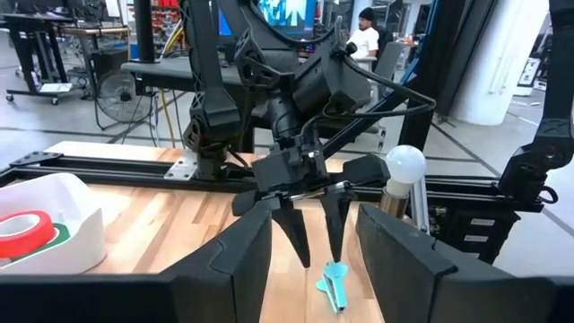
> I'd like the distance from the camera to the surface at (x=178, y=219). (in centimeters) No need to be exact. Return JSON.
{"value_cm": 47}
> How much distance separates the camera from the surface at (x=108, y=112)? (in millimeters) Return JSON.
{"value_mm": 3021}
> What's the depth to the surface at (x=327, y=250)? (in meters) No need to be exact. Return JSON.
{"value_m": 0.44}
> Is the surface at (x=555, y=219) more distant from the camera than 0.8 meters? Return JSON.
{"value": true}
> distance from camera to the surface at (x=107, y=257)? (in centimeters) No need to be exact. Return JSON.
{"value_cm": 39}
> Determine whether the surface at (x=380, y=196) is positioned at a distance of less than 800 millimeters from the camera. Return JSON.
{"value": true}
